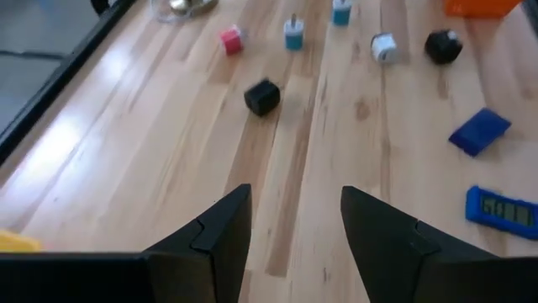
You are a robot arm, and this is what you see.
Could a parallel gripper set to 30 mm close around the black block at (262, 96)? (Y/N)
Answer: N
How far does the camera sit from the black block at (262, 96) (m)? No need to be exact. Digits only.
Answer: 0.35
